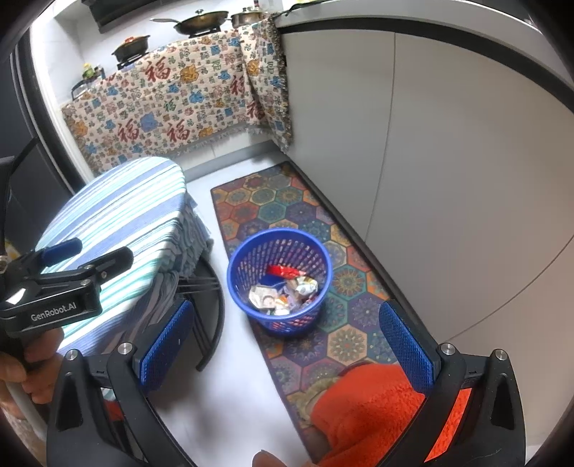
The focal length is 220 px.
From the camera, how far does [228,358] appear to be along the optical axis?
610 millimetres

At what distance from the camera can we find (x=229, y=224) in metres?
0.994

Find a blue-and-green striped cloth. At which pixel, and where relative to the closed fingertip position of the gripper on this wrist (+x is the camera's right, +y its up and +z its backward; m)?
(118, 215), offset (-0.375, 0.085, -0.268)

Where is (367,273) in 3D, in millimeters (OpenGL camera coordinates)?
(300, -130, -752)

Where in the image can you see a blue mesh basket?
[280, 240]

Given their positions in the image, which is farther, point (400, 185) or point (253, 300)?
point (253, 300)

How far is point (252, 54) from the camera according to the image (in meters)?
0.737

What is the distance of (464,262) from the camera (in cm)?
34.2

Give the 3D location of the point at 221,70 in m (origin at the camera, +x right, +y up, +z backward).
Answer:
(-0.309, 0.817, -0.833)

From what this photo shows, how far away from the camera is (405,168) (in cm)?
42.8

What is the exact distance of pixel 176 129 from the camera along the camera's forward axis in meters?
0.957

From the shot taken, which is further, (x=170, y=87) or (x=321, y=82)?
(x=170, y=87)

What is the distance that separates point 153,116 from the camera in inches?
33.25

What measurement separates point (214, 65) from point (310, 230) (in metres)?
0.928

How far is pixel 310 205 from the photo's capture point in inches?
39.89

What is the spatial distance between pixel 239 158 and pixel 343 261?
35.43 inches

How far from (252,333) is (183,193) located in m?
0.480

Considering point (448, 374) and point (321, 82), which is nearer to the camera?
point (448, 374)

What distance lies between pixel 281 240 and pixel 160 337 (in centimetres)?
53.7
